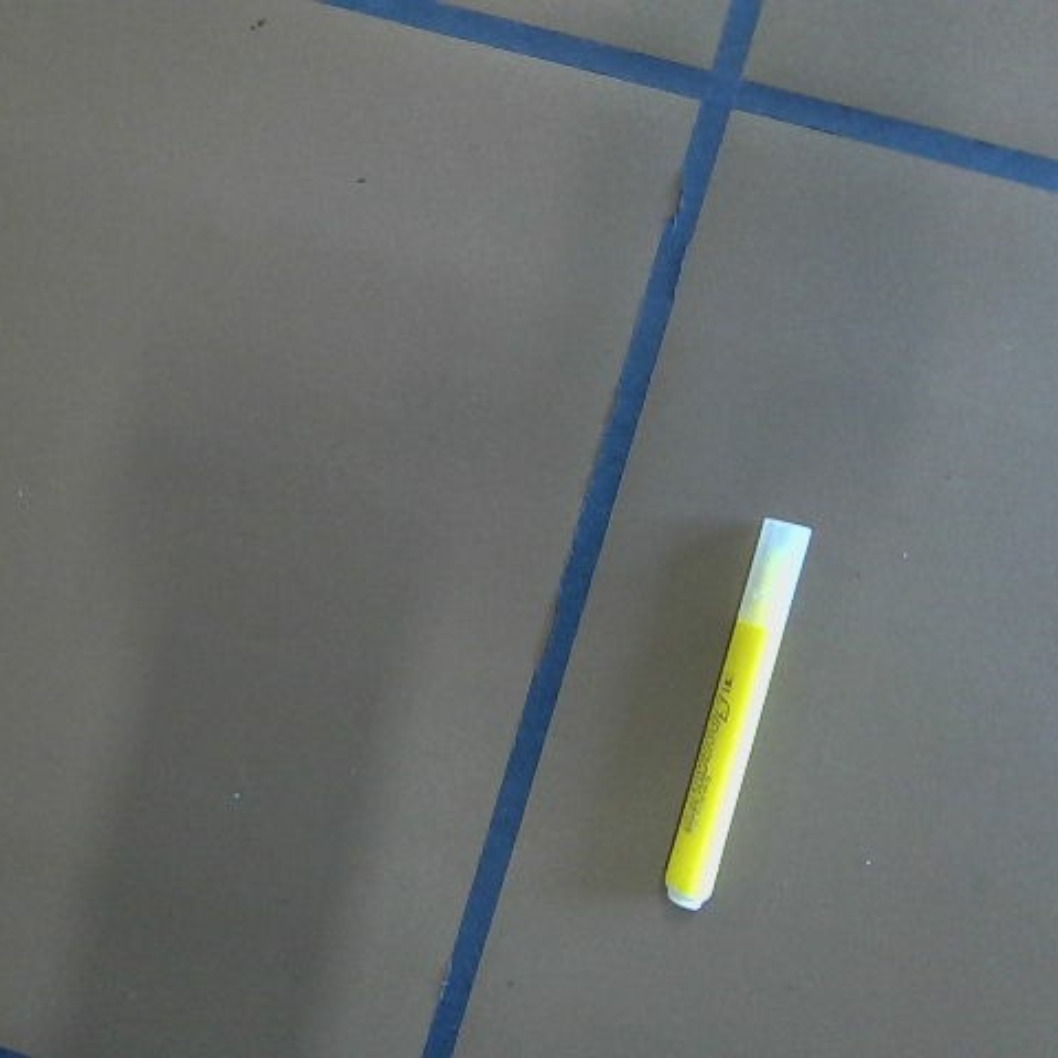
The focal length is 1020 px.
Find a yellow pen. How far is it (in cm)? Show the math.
Location: (779, 556)
Endpoints: (682, 905), (787, 522)
Apparent size = sqrt((787 - 682)^2 + (905 - 522)^2) = 397 px
Actual size: about 13.1 cm
Depth = focal length * actual size / apparent size = 1020 * 13.1 / 397 = 33.7 cm
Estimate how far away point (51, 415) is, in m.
0.36
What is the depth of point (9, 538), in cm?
36.2
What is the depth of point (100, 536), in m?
0.36
